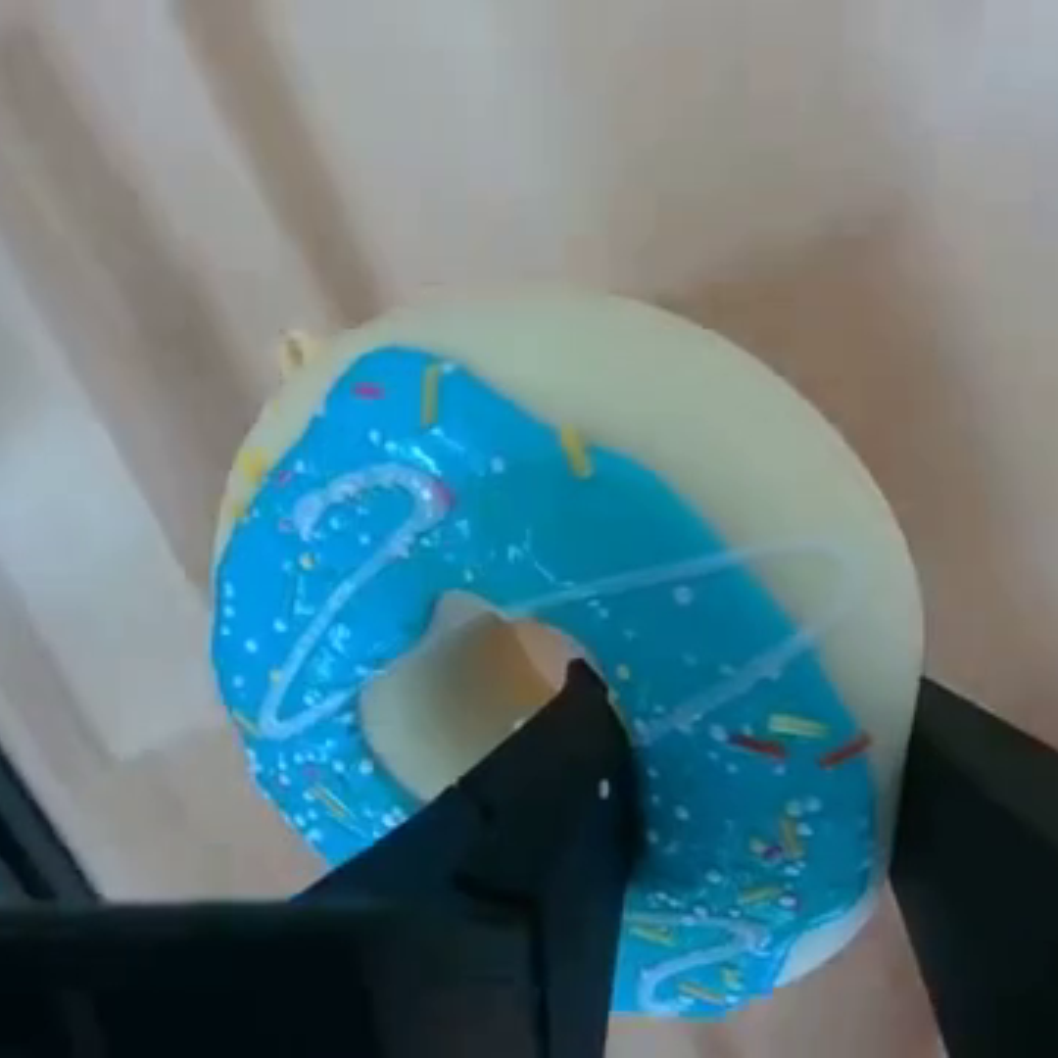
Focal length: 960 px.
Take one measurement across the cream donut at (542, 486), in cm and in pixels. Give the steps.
Physical span ~ 6.7 cm
Edge pixels: (242, 456), (894, 789)
Apparent span = sqrt((894 - 242)**2 + (789 - 456)**2) = 732 px
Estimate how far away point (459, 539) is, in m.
0.080
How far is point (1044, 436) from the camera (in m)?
0.125
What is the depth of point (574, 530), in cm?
7.6
